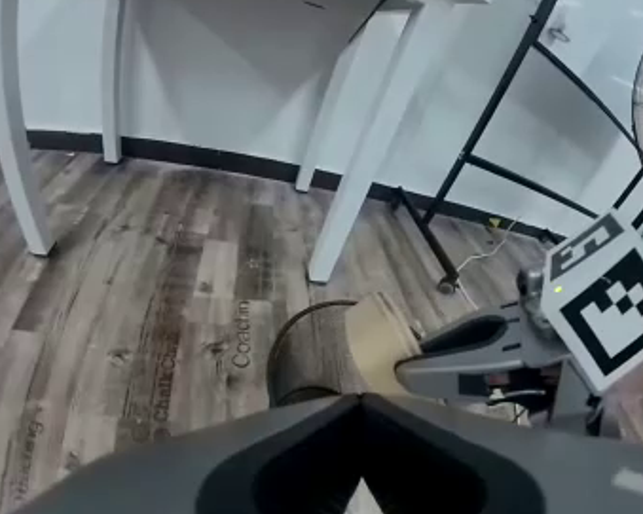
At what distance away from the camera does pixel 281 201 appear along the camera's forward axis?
106.5 centimetres

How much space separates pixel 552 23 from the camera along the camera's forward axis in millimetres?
545

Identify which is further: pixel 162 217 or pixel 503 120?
pixel 503 120

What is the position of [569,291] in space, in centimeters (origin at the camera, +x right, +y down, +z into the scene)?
(12.5, 1.8, 11.3)

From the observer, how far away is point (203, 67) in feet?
2.767

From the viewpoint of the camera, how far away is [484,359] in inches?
6.31

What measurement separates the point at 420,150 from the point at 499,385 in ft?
3.905

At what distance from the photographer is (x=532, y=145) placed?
1162 mm

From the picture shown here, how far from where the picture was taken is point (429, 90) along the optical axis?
3.211 ft

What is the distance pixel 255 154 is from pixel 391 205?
647mm

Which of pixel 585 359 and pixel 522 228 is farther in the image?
pixel 522 228

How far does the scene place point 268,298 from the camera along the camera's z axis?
719mm

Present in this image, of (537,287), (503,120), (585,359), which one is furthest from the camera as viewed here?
(503,120)

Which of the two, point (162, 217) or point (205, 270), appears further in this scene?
point (162, 217)

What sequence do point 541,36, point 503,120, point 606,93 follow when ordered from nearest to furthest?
point 541,36 < point 606,93 < point 503,120

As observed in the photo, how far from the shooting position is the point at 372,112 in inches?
20.05

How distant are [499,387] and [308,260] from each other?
0.732m

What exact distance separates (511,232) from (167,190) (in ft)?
6.041

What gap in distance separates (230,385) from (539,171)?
1730 millimetres

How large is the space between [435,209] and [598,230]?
3.043 feet

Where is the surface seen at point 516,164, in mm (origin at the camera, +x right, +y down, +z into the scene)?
(1002, -491, 1233)

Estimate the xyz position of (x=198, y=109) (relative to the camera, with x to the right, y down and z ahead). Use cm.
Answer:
(-45.4, -52.6, 94.0)

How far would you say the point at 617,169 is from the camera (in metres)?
1.301
